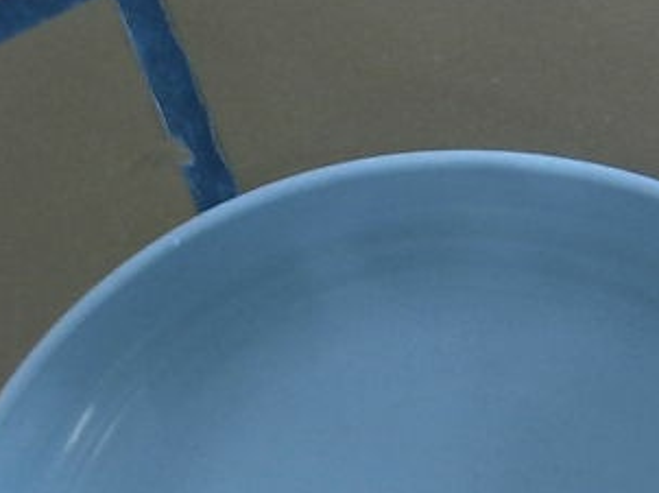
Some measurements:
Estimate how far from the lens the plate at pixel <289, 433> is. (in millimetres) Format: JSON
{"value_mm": 194}

